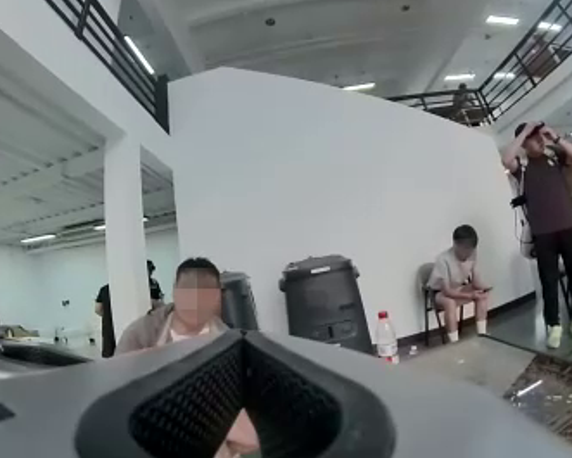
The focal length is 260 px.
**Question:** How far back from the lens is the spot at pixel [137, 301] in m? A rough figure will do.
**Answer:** about 1.6m

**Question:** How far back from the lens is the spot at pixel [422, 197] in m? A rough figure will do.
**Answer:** about 2.6m

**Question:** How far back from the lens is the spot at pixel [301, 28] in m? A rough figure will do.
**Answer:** about 4.6m

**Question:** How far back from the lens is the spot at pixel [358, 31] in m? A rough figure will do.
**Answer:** about 4.9m

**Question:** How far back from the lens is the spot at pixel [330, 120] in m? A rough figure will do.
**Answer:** about 2.7m

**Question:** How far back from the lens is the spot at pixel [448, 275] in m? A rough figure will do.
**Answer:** about 2.0m

